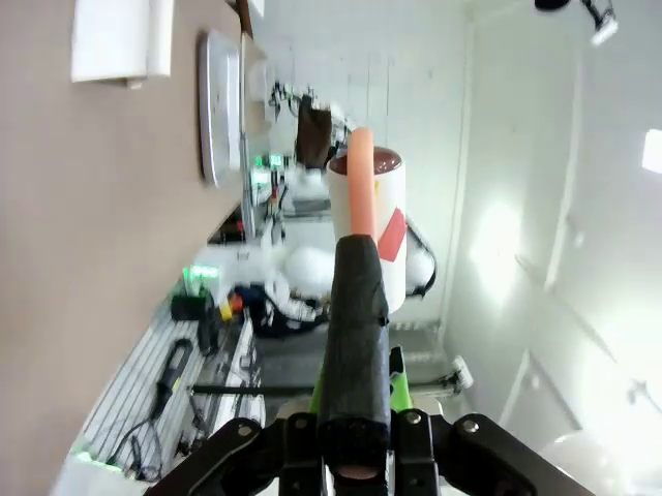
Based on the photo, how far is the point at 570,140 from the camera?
2.305m

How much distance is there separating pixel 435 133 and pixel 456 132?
0.261 meters

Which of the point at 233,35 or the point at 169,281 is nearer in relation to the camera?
the point at 169,281

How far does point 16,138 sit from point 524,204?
341.7 centimetres

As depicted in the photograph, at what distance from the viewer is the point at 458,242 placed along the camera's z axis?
14.730ft

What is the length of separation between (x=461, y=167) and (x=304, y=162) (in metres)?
3.773

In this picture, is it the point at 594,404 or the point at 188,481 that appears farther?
the point at 594,404

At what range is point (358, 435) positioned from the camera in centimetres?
8.9

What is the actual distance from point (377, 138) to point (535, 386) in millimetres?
3060

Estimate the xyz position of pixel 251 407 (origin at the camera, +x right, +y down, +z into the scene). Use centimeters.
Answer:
(-32.0, 61.8, 139.4)

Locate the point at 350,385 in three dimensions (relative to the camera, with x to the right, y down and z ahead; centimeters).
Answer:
(0.5, 3.6, 9.8)

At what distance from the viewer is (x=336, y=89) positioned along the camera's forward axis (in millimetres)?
3891

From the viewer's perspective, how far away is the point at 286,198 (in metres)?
2.854

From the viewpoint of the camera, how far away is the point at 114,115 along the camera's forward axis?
1.264ft

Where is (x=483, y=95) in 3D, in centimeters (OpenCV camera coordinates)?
(165.7, -172.6, 361.0)

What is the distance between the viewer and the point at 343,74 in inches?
151.11

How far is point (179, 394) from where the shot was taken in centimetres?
90.7

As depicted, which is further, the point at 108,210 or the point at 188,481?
the point at 108,210

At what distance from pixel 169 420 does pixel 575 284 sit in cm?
267.8

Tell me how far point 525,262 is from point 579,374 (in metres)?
1.132

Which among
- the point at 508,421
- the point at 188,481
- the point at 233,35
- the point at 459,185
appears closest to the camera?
the point at 188,481

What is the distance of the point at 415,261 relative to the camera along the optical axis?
1067 mm

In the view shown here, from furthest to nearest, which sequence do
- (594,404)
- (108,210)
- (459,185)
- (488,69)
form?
(459,185), (488,69), (594,404), (108,210)
